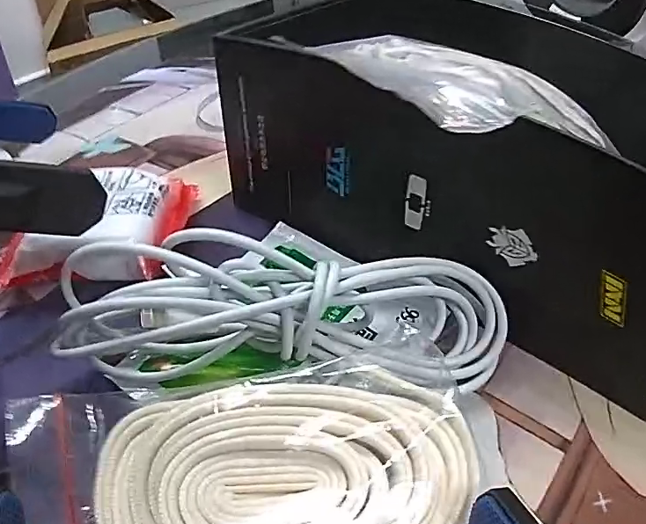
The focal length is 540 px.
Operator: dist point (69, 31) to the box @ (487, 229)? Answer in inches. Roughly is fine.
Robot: Looks like 52 in.
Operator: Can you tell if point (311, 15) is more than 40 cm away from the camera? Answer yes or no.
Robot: No
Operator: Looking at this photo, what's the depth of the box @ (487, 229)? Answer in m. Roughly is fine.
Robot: 0.15 m from the camera.
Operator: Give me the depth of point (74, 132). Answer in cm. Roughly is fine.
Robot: Approximately 28 cm.
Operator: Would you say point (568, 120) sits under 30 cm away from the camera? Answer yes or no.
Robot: Yes
